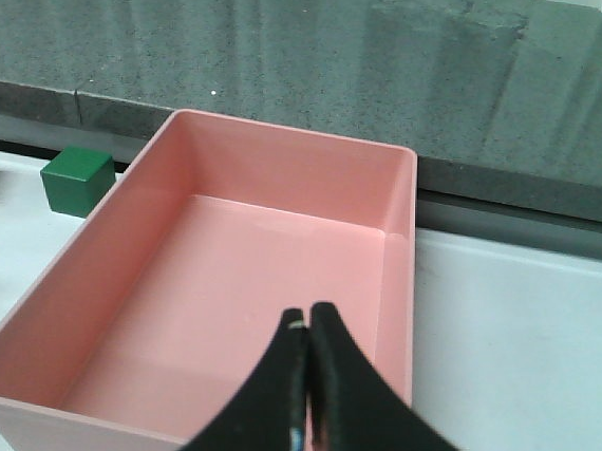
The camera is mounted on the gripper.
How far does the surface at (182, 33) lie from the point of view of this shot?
Around 66.8 centimetres

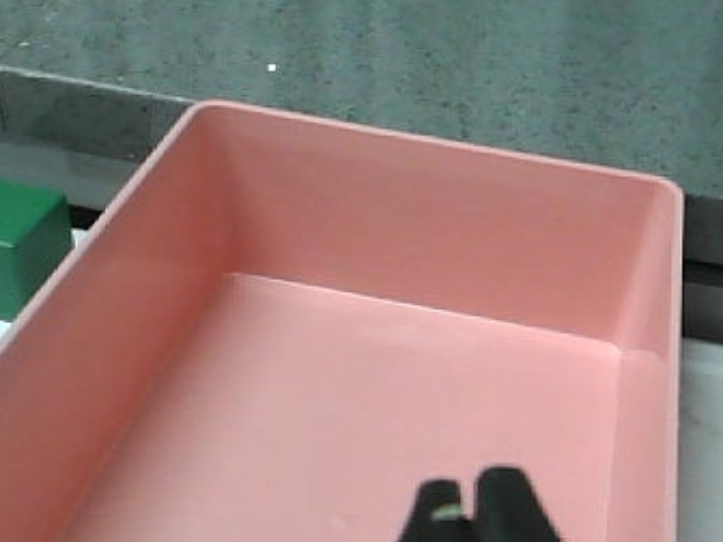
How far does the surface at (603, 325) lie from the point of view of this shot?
Around 54.0 centimetres

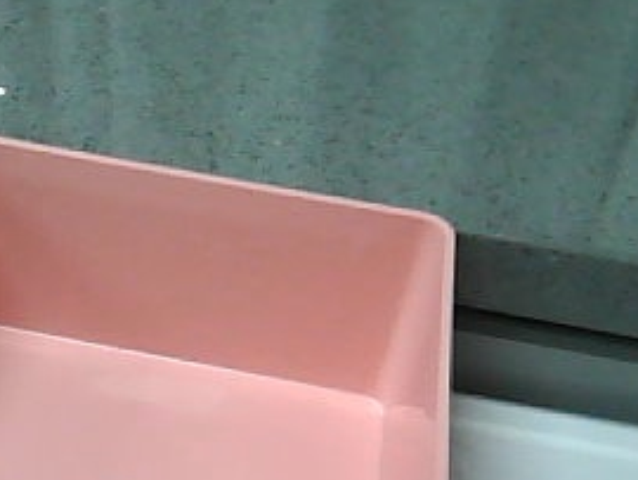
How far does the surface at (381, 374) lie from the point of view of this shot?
Around 54.5 centimetres

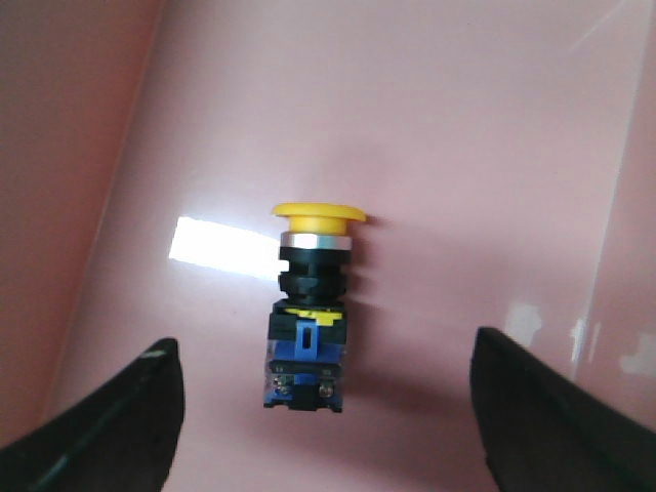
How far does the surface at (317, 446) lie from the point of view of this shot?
Around 21.7 centimetres

